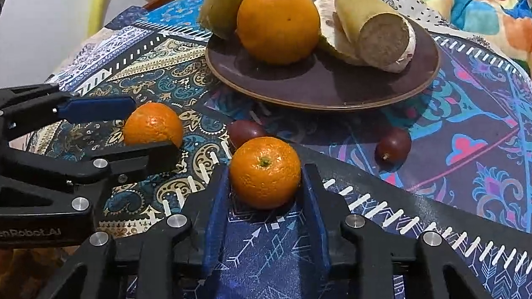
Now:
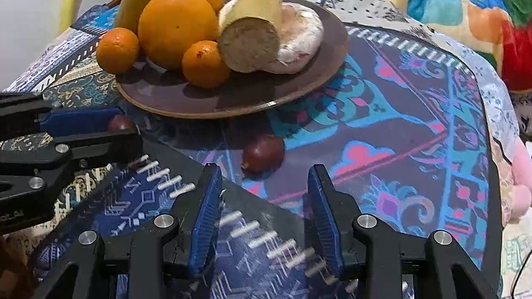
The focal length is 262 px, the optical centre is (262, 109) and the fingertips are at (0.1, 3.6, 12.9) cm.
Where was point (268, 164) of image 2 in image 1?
[403, 155]
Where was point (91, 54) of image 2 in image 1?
[154, 48]
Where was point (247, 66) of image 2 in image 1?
[379, 61]
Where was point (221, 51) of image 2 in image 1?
[342, 46]
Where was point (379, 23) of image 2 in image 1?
[446, 31]
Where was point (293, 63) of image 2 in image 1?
[402, 63]
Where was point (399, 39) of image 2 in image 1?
[466, 46]
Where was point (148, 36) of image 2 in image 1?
[253, 27]
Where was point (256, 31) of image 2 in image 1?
[391, 27]
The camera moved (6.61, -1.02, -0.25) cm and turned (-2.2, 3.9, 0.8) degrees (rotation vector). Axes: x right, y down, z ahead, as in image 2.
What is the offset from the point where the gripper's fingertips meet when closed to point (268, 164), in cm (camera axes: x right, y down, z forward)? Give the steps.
In image 1: (403, 155)
Lens distortion: too large to triangulate
Estimated depth ≈ 13.6 cm
Right of the camera = (x - centre x) * depth / focal length = (268 - 262) * 13.6 / 262 = 0.3 cm
Down from the camera = (y - centre y) * depth / focal length = (164 - 109) * 13.6 / 262 = 2.9 cm
From the fingertips = (right, down, depth) - fingertips = (0.3, 2.9, 13.6) - (0.1, 3.6, 12.9) = (0.2, -0.7, 0.7) cm
Between the fingers? maybe
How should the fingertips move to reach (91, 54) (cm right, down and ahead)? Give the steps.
In image 1: (154, 48)
Lens distortion: too large to triangulate
Estimated depth ≈ 26.1 cm
Right of the camera ≈ -20.6 cm
Down from the camera ≈ -6.6 cm
From the fingertips = (right, down, depth) - fingertips = (-20.6, -6.6, 26.1) - (0.1, 3.6, 12.9) = (-20.7, -10.2, 13.2) cm
Between the fingers? no
